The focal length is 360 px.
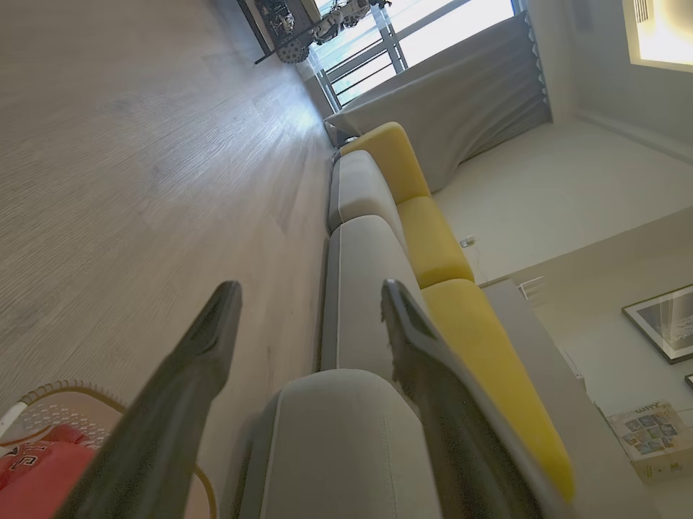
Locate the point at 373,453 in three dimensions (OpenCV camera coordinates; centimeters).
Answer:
(4.3, 31.5, 58.1)

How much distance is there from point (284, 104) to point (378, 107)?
46.74 inches

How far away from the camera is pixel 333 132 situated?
3180 millimetres

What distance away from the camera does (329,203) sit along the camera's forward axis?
2130 millimetres

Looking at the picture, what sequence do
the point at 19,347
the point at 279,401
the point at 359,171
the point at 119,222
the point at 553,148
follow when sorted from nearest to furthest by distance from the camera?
the point at 19,347 → the point at 119,222 → the point at 279,401 → the point at 359,171 → the point at 553,148

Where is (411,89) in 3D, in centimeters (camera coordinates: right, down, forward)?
(56.9, -151.9, 312.0)

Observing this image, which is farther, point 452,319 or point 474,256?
point 474,256

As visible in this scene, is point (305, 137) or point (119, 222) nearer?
point (119, 222)

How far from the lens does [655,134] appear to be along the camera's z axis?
259.4cm

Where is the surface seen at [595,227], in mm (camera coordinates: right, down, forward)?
(1531, -199, 2241)

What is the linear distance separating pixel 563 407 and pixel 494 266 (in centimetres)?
99.0

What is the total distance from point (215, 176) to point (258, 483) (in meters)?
0.831

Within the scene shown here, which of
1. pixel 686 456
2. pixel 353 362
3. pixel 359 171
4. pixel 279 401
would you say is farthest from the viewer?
pixel 359 171

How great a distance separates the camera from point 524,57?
3211 mm

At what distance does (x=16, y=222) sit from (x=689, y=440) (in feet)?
6.964

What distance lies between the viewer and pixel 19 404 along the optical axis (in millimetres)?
290

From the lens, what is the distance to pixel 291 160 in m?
1.870

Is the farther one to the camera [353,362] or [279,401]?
[353,362]

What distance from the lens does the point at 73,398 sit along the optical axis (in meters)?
0.348

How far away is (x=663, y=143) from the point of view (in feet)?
8.142

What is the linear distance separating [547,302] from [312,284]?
1.623m

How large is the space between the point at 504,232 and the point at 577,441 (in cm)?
146.6

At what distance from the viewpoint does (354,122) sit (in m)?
3.120
